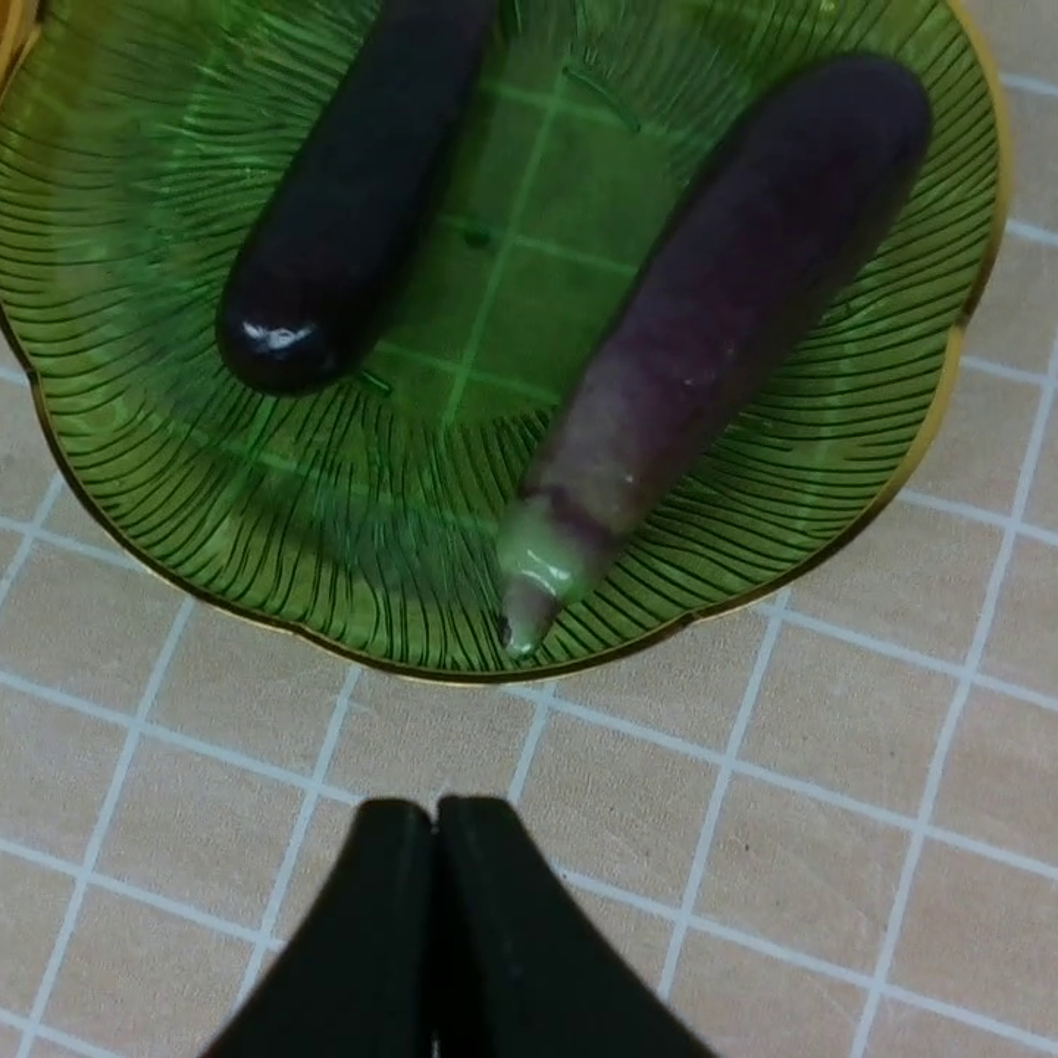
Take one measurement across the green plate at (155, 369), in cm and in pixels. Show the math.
True size ≈ 23.4 cm
Edge pixels: (11, 341), (960, 341)
Size in the image = 960 - 11 = 949 px
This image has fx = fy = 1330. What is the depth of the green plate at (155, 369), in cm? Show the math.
Depth = focal length × true size / size in the image = 1330 × 23.4 / 949 = 32.8 cm
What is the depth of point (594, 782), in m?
0.34
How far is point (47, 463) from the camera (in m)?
0.37
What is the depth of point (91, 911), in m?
0.35
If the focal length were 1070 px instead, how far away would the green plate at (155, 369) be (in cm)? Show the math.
Depth = focal length × true size / size in the image = 1070 × 23.4 / 949 = 26.4 cm
